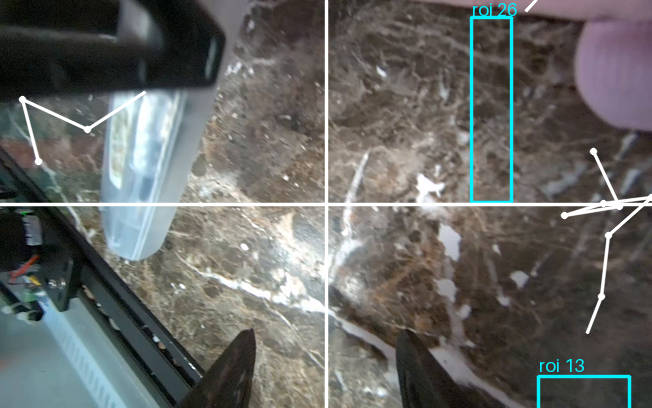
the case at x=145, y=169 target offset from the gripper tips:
left: 5.7 centimeters, up: 6.6 centimeters and forward: 1.1 centimeters
